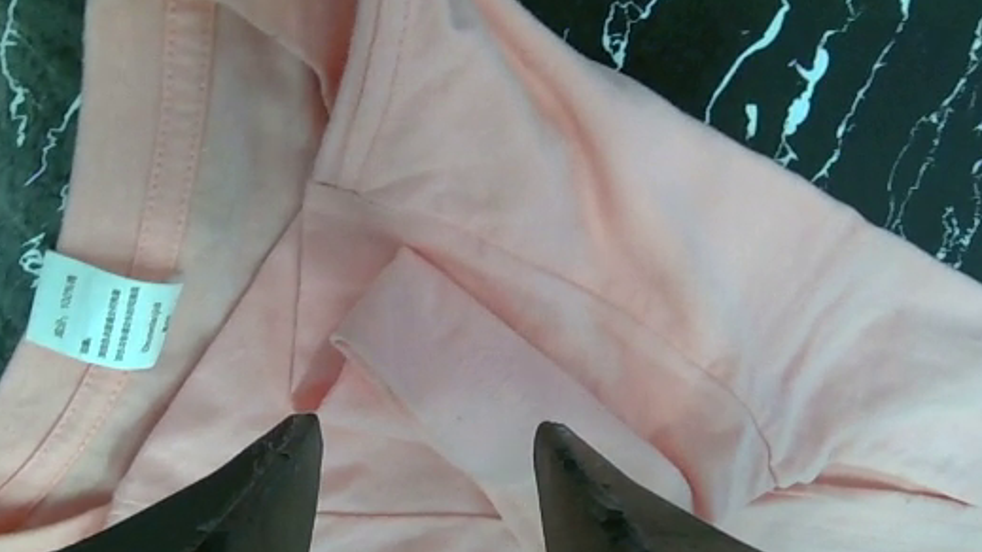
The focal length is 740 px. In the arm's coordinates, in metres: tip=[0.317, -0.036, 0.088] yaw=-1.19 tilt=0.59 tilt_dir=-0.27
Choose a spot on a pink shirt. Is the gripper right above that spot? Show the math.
Pink shirt: pixel (443, 237)
Spot straight below the gripper: (359, 345)
Gap right in the image ≈ 0.028 m
Gap up in the image ≈ 0.022 m
Image right, in the arm's axes = (cos(yaw), sin(yaw)) = (cos(-1.19), sin(-1.19)) = (0.372, -0.928)
Image up, in the arm's axes = (-sin(yaw), cos(yaw)) = (0.928, 0.372)
Move = gap right × image right + gap up × image up = 0.028 × (0.372, -0.928) + 0.022 × (0.928, 0.372) = (0.031, -0.018) m
New position = tip + move = (0.317, -0.036) + (0.031, -0.018) = (0.348, -0.054) m
Length of the move = √(0.031² + (-0.018)²) = 0.036 m
Lined up (within 0.02 m)? 0.036 ≥ 0.02, so no
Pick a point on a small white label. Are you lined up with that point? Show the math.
Small white label: pixel (103, 318)
Spot straight below the gripper: (359, 345)
Gap right in the image ≈ -0.060 m
Gap up in the image ≈ 0.008 m
Image right, in the arm's axes = (cos(yaw), sin(yaw)) = (cos(-1.19), sin(-1.19)) = (0.372, -0.928)
Image up, in the arm's axes = (-sin(yaw), cos(yaw)) = (0.928, 0.372)
Move = gap right × image right + gap up × image up = -0.060 × (0.372, -0.928) + 0.008 × (0.928, 0.372) = (-0.015, 0.059) m
New position = tip + move = (0.317, -0.036) + (-0.015, 0.059) = (0.302, 0.023) m
Length of the move = √((-0.015)² + 0.059²) = 0.061 m
Lined up (within 0.02 m)? 0.061 ≥ 0.02, so no
